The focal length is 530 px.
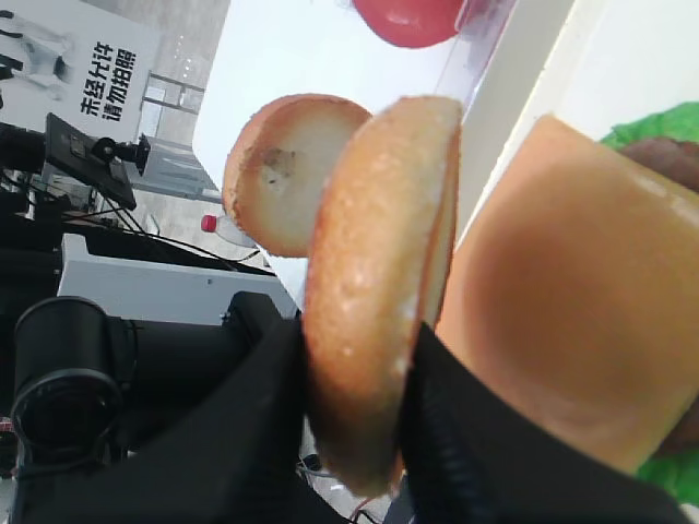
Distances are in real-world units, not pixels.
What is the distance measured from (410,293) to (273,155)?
190mm

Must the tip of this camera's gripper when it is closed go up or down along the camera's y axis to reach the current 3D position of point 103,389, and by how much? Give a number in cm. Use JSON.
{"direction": "down", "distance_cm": 6.7}

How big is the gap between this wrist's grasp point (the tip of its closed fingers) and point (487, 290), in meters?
0.072

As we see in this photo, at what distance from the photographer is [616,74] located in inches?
8.48

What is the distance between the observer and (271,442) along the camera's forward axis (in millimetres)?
83

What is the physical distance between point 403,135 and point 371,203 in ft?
0.049

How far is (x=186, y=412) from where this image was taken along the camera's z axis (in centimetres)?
39.7

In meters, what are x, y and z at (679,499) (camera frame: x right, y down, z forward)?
(0.092, 0.072, 0.151)

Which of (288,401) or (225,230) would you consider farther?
(225,230)

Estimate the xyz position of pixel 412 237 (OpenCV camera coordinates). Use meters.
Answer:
(0.010, -0.001, 0.091)

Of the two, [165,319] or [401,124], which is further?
[165,319]

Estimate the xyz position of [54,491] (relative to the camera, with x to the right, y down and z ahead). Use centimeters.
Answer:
(-21.0, 17.4, 37.8)

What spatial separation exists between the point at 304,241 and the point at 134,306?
66.0 cm

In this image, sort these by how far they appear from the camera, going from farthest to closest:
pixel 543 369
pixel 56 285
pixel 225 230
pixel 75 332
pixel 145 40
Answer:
pixel 145 40 → pixel 225 230 → pixel 56 285 → pixel 75 332 → pixel 543 369

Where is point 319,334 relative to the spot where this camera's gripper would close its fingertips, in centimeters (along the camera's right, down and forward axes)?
(-0.6, -0.9, -2.4)

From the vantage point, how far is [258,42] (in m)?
0.529

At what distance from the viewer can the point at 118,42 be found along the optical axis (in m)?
2.299

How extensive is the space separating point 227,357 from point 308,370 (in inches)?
12.87

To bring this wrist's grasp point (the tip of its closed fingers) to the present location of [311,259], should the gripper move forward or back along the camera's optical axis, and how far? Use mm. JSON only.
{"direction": "back", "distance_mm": 19}

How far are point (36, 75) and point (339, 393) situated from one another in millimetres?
2608

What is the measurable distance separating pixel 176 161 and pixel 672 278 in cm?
110.4

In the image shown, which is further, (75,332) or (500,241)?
(75,332)

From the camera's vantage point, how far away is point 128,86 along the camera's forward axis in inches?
93.98

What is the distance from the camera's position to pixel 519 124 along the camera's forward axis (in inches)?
9.86

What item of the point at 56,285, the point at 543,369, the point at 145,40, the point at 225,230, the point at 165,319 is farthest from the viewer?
the point at 145,40

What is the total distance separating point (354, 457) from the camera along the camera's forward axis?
0.342ft

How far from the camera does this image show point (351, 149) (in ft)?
0.340
